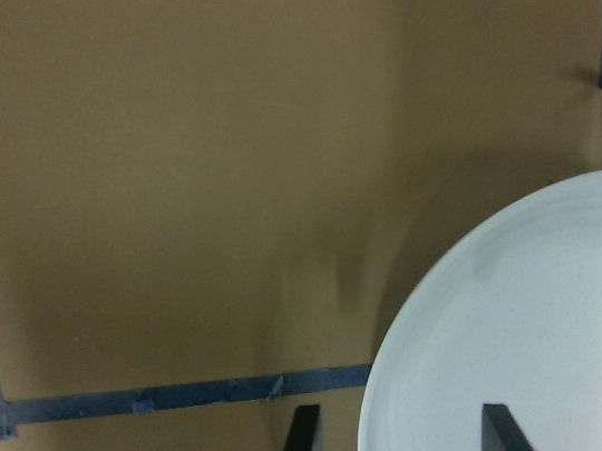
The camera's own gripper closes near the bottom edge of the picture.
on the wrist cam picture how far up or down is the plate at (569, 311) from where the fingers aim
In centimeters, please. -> 2.1 cm up
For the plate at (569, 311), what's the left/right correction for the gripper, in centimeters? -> 8.4 cm right
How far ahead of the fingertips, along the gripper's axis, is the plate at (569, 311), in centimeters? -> 7.9 cm
